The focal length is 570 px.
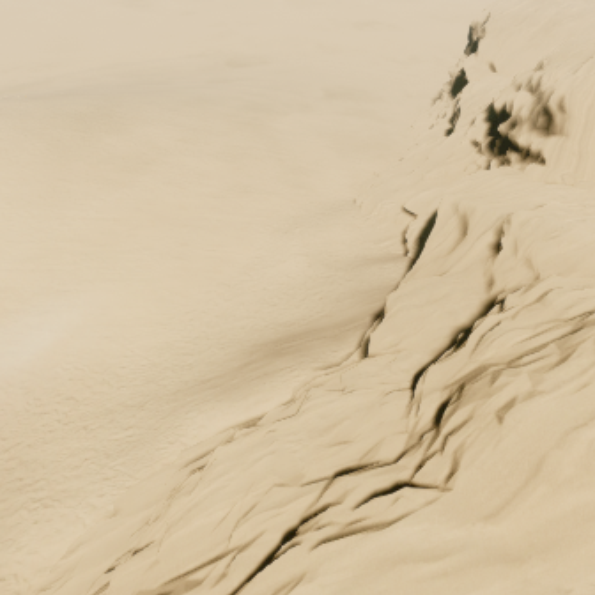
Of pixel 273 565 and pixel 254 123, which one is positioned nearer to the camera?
pixel 273 565

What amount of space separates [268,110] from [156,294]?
103 ft

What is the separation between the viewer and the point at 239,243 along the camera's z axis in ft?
128

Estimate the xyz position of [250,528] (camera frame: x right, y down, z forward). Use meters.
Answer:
(-1.11, 6.02, 16.65)

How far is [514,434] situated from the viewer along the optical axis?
41.7ft

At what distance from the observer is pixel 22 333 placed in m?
32.1

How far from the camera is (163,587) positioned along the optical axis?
17.3 meters

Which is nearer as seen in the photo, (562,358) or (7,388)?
(562,358)

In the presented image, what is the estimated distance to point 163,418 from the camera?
27.9 metres

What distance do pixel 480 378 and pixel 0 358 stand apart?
25.0 m

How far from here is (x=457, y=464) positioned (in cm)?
1375

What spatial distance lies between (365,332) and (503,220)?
372 inches

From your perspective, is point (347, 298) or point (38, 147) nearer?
point (347, 298)

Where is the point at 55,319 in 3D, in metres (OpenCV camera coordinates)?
(-12.67, 0.86, 32.90)

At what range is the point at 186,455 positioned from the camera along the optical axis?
25660mm

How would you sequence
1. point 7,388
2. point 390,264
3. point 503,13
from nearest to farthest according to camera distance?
point 7,388
point 390,264
point 503,13

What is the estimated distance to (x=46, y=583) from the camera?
76.7 ft

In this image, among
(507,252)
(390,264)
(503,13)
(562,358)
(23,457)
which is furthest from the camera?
(503,13)

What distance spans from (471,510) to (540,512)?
58.9 inches

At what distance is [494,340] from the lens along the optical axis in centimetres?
1665

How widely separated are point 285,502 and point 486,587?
617cm

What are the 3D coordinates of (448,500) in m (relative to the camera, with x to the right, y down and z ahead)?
(3.50, 4.48, 13.30)

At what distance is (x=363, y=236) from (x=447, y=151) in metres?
9.50
